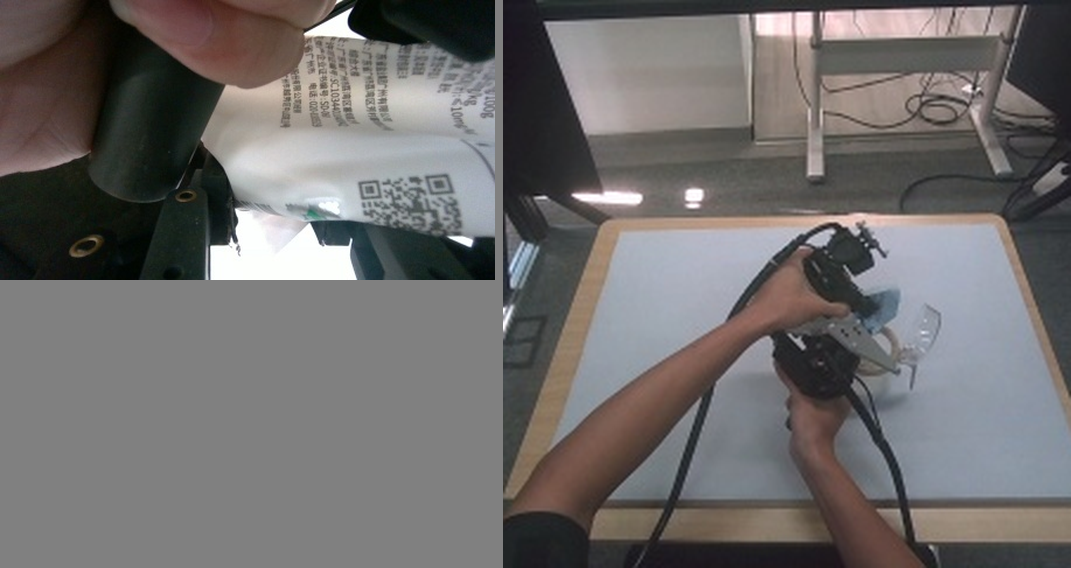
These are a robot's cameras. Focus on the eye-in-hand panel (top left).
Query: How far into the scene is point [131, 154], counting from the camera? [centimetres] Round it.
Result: 8 cm
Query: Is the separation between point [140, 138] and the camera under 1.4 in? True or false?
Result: False
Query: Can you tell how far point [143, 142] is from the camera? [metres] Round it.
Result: 0.08 m
